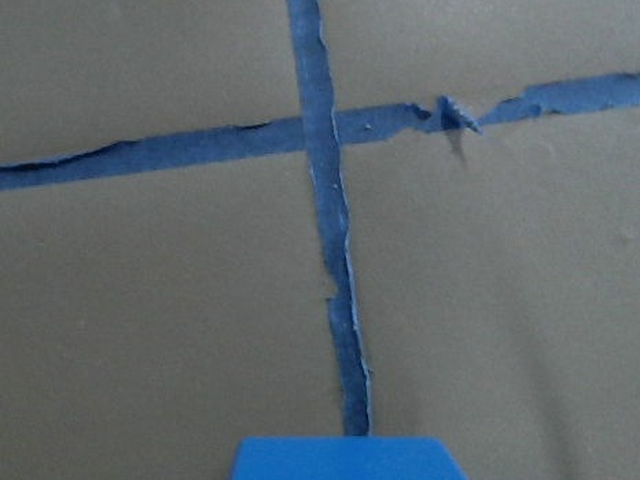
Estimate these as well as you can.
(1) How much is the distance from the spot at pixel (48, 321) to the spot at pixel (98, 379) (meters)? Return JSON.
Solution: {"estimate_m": 0.022}
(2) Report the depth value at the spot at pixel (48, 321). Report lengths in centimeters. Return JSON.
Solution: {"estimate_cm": 17.7}
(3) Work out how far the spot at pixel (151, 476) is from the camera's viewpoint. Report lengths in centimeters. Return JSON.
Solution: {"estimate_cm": 17.6}
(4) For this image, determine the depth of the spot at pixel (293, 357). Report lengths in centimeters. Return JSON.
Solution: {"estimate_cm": 17.8}
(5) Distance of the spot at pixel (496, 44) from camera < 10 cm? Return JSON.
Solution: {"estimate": false}
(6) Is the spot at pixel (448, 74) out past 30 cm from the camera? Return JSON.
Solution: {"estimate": false}
